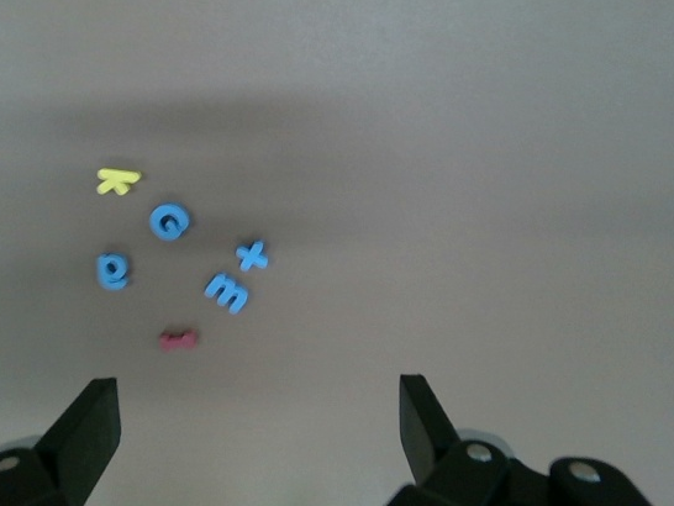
Relative to the end effector, the blue letter at pixel (222, 283) falls on the left.
Only counting the approach direction, the blue letter at pixel (222, 283) is forward of the fingertip plane by 270 mm.
